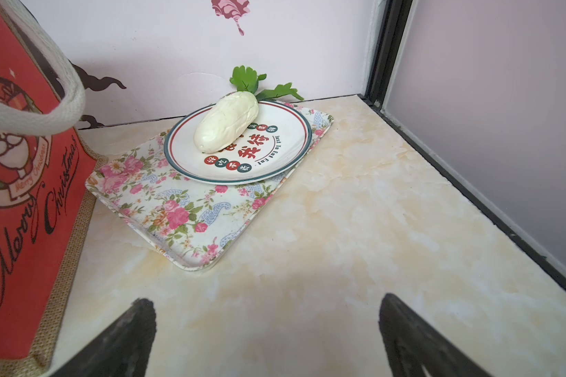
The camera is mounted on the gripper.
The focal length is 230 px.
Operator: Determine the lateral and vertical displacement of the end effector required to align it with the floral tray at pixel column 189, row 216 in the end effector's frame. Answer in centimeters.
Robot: Left: 8.6 cm, down: 5.9 cm.
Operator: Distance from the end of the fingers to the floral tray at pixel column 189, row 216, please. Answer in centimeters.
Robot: Roughly 17.9 cm.
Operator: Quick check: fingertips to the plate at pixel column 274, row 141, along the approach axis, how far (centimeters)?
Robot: Roughly 25.8 cm.
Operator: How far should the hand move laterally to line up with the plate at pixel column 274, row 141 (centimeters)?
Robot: Right: 0.8 cm.
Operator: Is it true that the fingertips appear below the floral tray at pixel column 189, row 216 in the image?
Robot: Yes.
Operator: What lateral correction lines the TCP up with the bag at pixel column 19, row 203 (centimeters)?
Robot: Left: 20.6 cm.
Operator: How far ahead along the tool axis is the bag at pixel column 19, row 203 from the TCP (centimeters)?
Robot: Roughly 9.9 cm.
